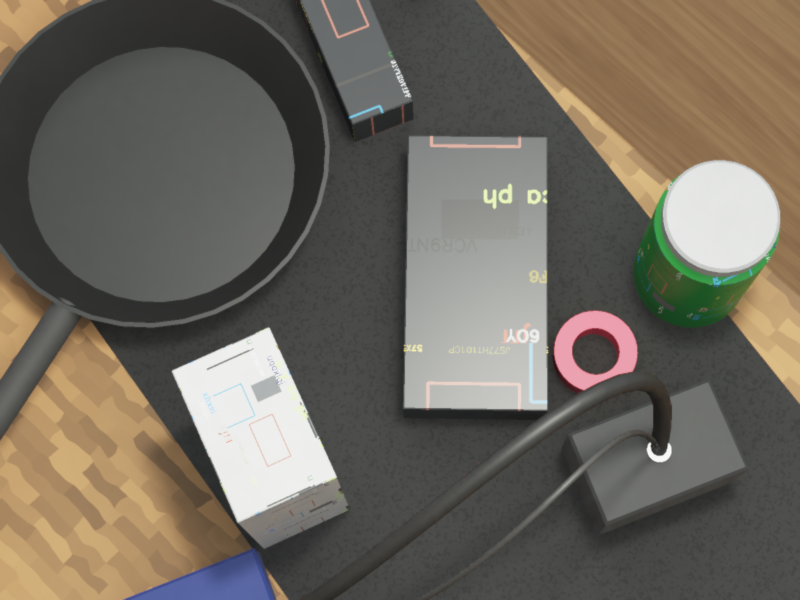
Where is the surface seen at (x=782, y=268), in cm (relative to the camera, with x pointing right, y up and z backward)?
(44.4, 3.7, -203.5)

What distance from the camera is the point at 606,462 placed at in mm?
1104

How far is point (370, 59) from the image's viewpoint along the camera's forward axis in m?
1.198

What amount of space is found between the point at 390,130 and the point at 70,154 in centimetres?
22.4

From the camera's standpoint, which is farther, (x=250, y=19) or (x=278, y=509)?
(x=250, y=19)

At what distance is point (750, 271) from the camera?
1066mm

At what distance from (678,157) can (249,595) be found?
1103mm

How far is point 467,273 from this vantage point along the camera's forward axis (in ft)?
3.815

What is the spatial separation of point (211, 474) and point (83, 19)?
1.070 feet

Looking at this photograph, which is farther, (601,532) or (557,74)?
(557,74)

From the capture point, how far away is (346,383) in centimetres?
118.5

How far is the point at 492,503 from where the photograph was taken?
116.4 centimetres

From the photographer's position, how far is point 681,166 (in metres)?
2.066

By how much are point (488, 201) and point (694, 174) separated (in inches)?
6.44

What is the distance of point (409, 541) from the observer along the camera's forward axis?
0.975 meters

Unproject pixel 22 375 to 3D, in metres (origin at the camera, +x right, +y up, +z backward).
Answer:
(-0.245, -0.049, -1.135)

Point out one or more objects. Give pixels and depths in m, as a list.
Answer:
- pan [152,168]: 1.220 m

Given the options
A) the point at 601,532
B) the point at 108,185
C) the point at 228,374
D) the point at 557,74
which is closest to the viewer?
the point at 228,374
